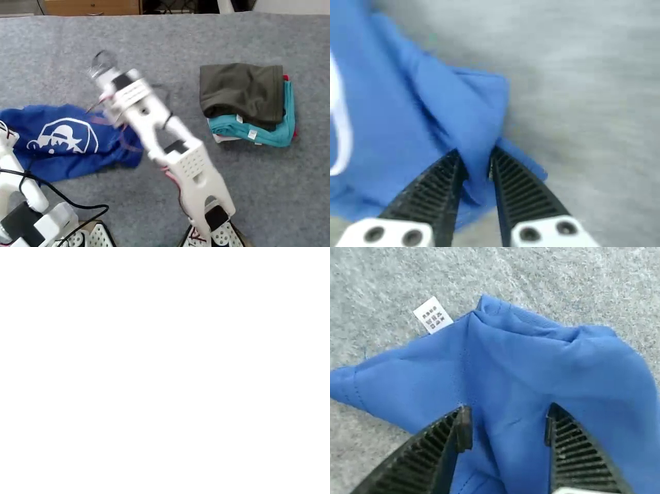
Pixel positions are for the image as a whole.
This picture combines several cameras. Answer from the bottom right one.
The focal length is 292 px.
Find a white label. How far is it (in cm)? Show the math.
Position in the image: (433, 315)
Edge pixels: (423, 324), (443, 308)
Span in the image = sqrt((443 - 423)^2 + (324 - 308)^2) = 26 px
Actual span: about 1.5 cm
Distance from the camera = focal length * actual span / span in the image = 292 * 1.5 / 26 = 16.8 cm
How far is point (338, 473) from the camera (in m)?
0.150
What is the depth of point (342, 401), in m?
0.148
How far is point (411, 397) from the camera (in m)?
0.145
